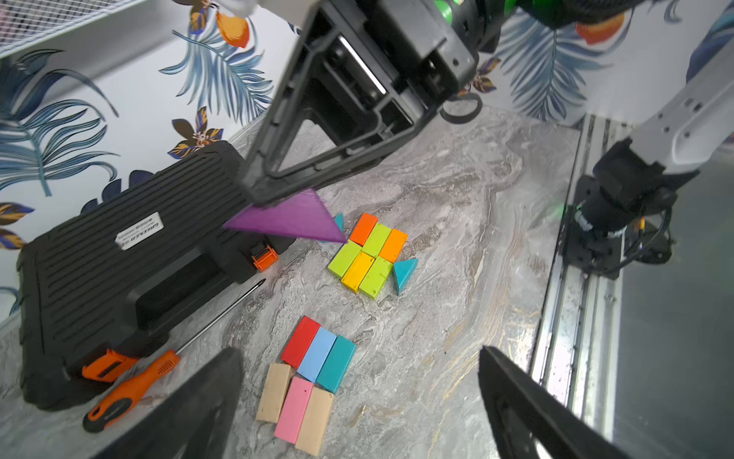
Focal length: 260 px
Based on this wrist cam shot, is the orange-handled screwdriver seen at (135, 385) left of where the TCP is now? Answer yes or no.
yes
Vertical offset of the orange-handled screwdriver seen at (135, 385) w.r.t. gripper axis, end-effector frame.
down: 9.9 inches
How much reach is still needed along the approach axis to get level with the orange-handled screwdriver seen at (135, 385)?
5.7 inches
